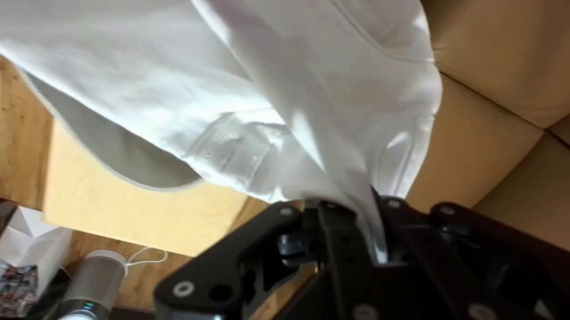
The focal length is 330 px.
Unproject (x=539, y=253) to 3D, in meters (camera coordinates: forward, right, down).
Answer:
(0.098, 0.076, 0.028)

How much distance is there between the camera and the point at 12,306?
1.41 metres

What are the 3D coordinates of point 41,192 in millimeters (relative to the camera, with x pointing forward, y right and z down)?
(1440, -1079, 140)

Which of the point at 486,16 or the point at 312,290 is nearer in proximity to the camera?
the point at 312,290

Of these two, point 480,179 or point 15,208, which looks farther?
point 15,208

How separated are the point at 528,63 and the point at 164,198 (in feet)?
3.10

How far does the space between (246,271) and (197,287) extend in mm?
17

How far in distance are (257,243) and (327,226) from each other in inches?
0.96

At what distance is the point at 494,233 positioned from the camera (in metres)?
0.11

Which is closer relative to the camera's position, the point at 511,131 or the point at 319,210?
the point at 319,210

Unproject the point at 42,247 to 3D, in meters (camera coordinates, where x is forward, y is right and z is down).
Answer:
(1.450, -1.082, 0.384)

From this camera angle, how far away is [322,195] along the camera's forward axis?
0.14 meters

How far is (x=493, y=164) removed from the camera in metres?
0.92

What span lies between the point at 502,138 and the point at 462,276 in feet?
3.12

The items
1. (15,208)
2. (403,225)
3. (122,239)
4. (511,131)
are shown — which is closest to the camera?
(403,225)

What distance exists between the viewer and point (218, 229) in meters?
0.99

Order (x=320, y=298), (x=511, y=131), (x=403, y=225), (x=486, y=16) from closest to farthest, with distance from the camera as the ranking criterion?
1. (x=320, y=298)
2. (x=403, y=225)
3. (x=486, y=16)
4. (x=511, y=131)

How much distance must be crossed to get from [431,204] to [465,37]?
1.622 ft

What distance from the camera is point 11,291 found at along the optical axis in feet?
4.64

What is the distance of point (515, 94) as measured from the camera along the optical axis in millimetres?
784

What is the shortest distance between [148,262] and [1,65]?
1118 millimetres

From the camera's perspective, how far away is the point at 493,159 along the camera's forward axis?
0.91 m

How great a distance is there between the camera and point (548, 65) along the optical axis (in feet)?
2.41
